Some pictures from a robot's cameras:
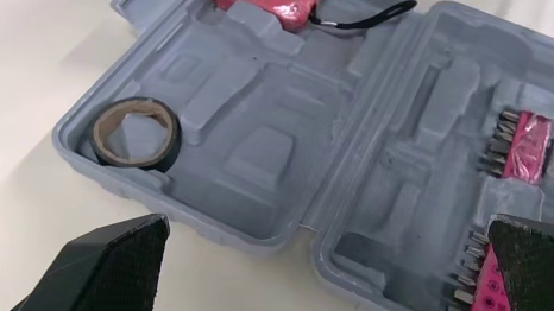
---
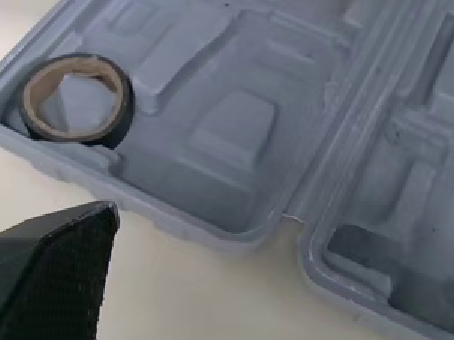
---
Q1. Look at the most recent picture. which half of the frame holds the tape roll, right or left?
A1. Left.

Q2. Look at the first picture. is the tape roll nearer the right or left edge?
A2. Left.

